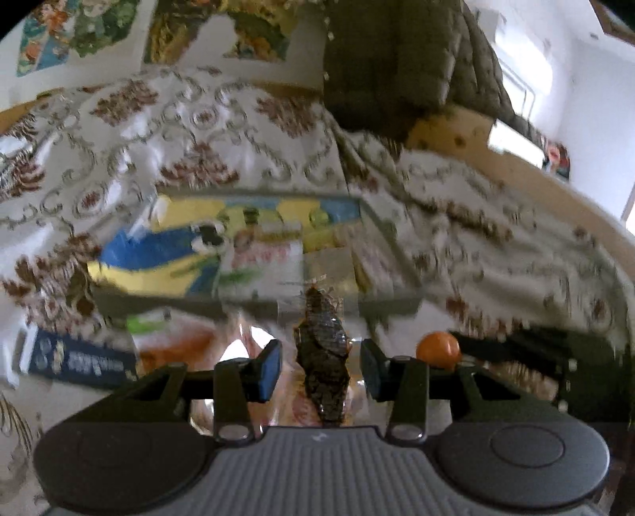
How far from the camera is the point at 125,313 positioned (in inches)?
9.20

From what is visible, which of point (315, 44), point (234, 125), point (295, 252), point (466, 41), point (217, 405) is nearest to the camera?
point (217, 405)

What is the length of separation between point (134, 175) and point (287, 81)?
80.6cm

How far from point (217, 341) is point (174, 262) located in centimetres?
17.4

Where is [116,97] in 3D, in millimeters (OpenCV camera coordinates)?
(-458, -397, 444)

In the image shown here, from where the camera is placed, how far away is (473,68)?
63.1 cm

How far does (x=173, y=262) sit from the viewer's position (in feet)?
1.062

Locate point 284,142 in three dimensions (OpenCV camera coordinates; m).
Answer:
(-0.079, -0.286, 0.585)

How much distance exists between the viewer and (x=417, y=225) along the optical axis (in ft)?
1.483

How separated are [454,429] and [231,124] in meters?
0.648

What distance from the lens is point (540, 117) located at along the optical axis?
1644 millimetres

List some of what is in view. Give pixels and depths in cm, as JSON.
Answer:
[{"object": "grey tray", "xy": [159, 304], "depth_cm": 23.1}, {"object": "dark blue box", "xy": [79, 357], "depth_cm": 16.9}, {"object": "dark dried snack", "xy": [322, 349], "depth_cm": 14.6}, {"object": "orange-and-green packet", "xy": [171, 334], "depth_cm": 21.4}]

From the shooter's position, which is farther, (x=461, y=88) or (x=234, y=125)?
(x=461, y=88)

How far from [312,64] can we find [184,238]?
973 millimetres

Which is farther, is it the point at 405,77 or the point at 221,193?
the point at 405,77

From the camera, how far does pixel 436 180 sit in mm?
538

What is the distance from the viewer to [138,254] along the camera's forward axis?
308 millimetres

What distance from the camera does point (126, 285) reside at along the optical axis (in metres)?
0.243
